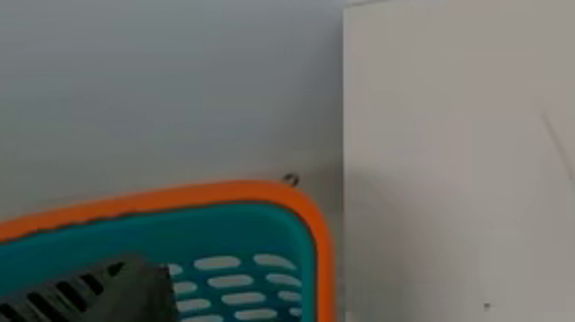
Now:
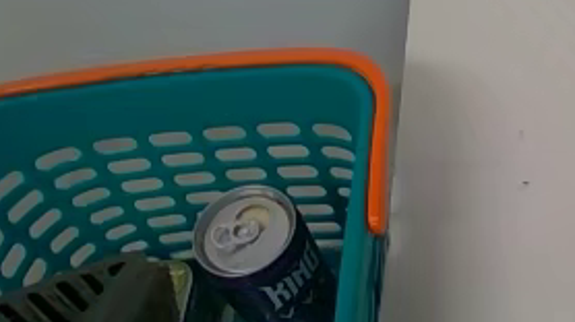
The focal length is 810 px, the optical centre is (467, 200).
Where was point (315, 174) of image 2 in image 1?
[263, 299]
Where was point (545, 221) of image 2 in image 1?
out of view
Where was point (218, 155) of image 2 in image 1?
hidden
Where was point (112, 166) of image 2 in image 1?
hidden
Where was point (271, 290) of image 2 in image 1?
out of view
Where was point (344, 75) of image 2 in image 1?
[278, 213]
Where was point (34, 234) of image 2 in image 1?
out of view
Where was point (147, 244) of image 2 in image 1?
out of view
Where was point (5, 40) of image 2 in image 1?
out of view
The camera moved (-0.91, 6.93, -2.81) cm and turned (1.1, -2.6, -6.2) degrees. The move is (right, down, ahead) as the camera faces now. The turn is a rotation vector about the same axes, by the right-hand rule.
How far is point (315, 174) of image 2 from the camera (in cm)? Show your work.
In image 1: (263, 299)
Lens distortion: small
Without the rotation = (263, 299) rotated by (-1.1, 2.6, 6.2) degrees = (291, 293)
Shift in y = 293 - 174 = 119 px
Pixels from centre = 293 - 200 = 93 px
Depth = (focal length × move down - pixels from centre × move ahead) / shift = (810 × 6.93 - 93 × (-2.81)) / 119 = (5613.3 - (-261.33)) / 119 = 5874.63 / 119 = 49.4 cm
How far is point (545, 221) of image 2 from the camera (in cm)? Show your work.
In image 1: out of view, so can't triangulate
Depth by eye ≈ 40.5 cm
